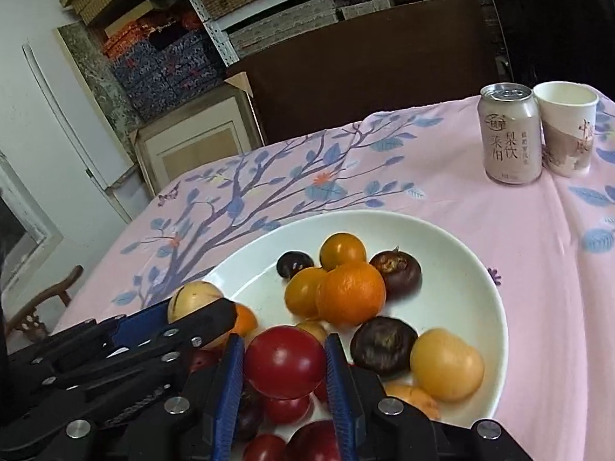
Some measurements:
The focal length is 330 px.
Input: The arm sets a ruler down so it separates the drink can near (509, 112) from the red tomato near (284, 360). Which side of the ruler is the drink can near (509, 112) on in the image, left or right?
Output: right
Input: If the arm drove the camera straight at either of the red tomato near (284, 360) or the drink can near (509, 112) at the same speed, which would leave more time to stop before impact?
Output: the drink can
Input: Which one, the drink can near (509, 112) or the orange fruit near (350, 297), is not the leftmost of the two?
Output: the drink can
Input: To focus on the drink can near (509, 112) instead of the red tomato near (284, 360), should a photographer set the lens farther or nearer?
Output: farther
